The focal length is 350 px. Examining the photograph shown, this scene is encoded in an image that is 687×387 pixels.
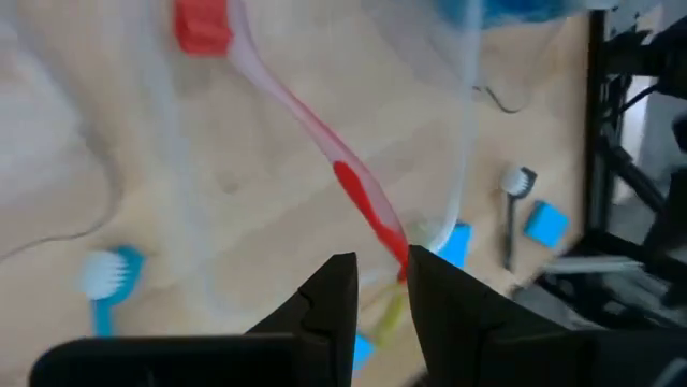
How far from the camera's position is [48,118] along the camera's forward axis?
23.6 cm

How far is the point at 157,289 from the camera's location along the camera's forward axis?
0.33m

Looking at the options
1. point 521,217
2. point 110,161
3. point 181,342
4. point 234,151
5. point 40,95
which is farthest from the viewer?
point 521,217

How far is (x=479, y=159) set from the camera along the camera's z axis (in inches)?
18.60

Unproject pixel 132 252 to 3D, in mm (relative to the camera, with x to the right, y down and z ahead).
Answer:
(-186, 48, 301)

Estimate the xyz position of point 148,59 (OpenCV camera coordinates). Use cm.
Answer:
(-14.3, -9.9, 24.9)

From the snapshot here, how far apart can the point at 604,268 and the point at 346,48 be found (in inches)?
25.11

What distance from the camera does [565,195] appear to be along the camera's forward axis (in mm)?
630

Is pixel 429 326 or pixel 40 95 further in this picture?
pixel 40 95

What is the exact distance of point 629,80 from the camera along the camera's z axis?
514 millimetres

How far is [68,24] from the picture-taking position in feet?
0.72

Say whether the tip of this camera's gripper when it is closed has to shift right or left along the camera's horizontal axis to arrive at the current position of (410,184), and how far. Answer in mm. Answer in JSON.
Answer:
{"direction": "right", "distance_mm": 69}

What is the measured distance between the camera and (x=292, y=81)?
30.6 centimetres

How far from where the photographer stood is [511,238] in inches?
22.97

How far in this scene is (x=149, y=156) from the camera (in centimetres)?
27.6

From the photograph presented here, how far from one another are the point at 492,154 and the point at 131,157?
0.43 meters

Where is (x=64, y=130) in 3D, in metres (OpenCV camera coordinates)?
(-0.199, -0.047, 0.243)

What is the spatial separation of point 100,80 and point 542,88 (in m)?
0.50

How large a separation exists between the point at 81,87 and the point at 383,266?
0.37 metres

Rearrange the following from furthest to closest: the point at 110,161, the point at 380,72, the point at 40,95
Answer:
the point at 380,72, the point at 110,161, the point at 40,95

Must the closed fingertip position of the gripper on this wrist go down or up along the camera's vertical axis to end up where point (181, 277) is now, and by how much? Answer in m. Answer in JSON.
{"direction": "down", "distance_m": 0.059}

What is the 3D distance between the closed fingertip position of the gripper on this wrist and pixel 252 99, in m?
0.23

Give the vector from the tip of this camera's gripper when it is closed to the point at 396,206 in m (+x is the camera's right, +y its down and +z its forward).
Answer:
(0.053, -0.007, 0.325)

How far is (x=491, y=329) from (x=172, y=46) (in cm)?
28.0

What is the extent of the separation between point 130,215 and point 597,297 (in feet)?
3.18

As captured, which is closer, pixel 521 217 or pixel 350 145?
pixel 350 145

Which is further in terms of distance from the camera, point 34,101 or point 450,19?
point 450,19
